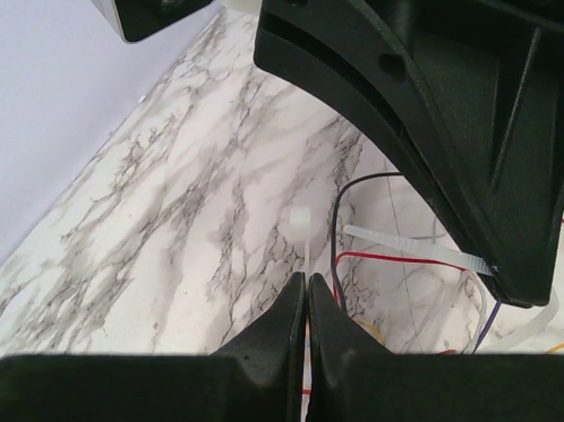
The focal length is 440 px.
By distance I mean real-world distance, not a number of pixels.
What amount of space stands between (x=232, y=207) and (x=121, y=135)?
0.28 meters

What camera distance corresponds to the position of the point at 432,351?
239 millimetres

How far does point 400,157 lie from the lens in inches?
5.53

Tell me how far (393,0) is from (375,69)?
19 mm

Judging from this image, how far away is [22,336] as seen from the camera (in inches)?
16.54

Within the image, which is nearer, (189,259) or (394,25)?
(394,25)

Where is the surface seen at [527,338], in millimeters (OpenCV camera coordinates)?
(128, 67, 219)

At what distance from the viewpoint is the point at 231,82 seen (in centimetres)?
55.3

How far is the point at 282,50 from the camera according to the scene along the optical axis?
144 millimetres

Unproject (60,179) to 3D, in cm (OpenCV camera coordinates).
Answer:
(-28.8, -4.1, 59.8)

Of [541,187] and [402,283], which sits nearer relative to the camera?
[541,187]

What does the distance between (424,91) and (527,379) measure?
0.10m

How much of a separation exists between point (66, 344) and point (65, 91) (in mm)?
358

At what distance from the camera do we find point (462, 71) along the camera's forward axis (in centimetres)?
13.0

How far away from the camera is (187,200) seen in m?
0.44

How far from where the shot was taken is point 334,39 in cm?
12.6

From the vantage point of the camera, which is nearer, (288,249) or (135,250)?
(288,249)

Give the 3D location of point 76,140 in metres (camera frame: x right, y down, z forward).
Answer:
(-0.274, -0.093, 0.614)

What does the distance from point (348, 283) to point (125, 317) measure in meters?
0.20

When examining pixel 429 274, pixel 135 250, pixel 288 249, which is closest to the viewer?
pixel 429 274

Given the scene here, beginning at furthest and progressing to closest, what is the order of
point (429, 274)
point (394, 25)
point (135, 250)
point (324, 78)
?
point (135, 250)
point (429, 274)
point (324, 78)
point (394, 25)

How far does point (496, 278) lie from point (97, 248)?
0.41 m

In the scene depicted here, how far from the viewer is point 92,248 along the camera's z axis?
460 millimetres
